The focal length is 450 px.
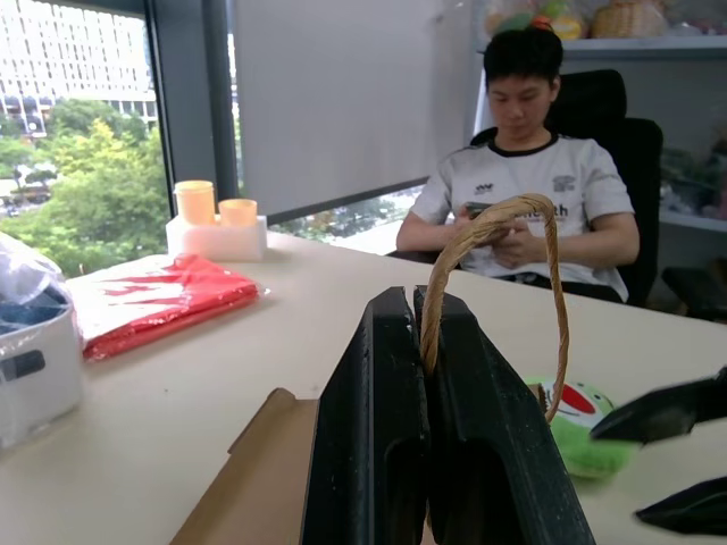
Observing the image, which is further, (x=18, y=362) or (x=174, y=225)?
(x=174, y=225)

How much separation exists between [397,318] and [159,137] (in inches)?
48.57

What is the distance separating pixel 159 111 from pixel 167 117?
0.077ft

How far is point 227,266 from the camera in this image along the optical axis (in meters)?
0.71

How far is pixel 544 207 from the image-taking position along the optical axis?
8.5 centimetres

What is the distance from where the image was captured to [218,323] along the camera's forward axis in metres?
0.54

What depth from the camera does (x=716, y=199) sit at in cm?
119.5

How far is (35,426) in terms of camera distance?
354 mm

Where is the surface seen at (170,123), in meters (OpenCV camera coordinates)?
(-0.476, -0.369, 1.108)

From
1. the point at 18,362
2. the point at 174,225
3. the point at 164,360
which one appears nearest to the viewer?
the point at 18,362

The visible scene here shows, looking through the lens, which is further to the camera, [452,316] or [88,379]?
[88,379]

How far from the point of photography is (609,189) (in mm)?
942

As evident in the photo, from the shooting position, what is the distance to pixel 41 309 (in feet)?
1.24

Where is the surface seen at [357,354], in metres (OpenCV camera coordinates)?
(-0.001, 0.013, 0.072)

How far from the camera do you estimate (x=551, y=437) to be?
0.197 ft

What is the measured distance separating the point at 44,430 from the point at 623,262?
1.01 meters

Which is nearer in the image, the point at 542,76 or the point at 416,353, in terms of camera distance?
the point at 416,353

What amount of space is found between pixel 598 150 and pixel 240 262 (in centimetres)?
80.3

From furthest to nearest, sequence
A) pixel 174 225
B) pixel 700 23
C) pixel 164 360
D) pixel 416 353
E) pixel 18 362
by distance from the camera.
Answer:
pixel 700 23
pixel 174 225
pixel 164 360
pixel 18 362
pixel 416 353

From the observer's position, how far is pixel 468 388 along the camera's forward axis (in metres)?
0.06

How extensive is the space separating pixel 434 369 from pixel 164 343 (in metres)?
0.49

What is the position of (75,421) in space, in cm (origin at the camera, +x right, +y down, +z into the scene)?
(-24.4, 12.9, 37.6)

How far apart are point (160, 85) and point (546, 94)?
90.1 centimetres
